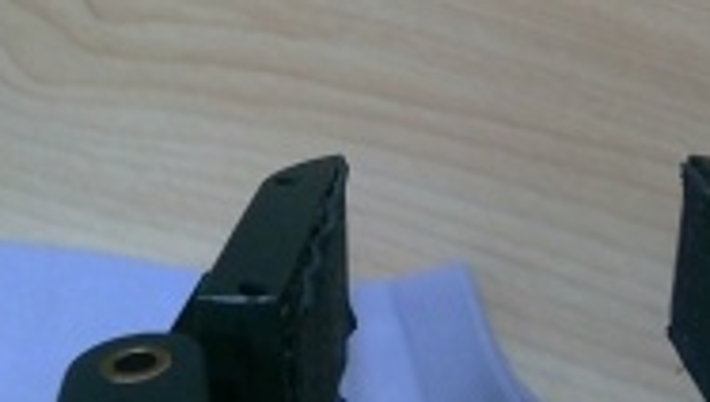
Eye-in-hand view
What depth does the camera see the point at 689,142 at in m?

0.186 metres

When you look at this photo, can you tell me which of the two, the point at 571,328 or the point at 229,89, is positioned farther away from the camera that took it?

the point at 229,89

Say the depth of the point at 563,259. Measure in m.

0.175 metres

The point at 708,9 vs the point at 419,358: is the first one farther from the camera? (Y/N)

Y

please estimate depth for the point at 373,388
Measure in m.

0.163 metres

